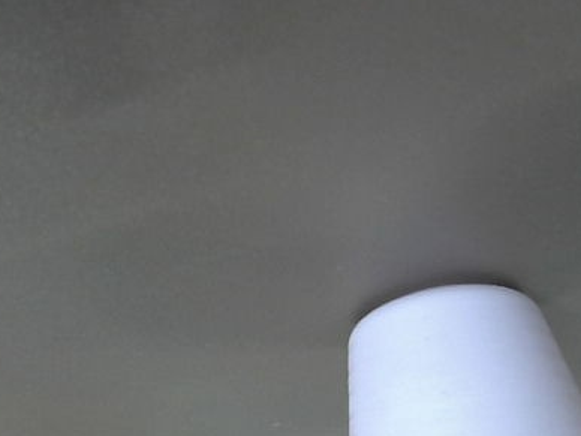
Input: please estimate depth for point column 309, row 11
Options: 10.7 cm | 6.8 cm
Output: 10.7 cm
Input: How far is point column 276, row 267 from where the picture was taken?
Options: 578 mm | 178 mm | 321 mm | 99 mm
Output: 178 mm
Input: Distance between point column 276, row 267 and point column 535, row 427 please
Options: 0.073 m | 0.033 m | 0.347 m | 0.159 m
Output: 0.073 m
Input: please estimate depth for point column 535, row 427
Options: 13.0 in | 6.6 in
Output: 6.6 in
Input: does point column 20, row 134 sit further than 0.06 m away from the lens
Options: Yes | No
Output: Yes
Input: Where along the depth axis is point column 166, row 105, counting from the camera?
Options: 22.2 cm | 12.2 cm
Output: 12.2 cm
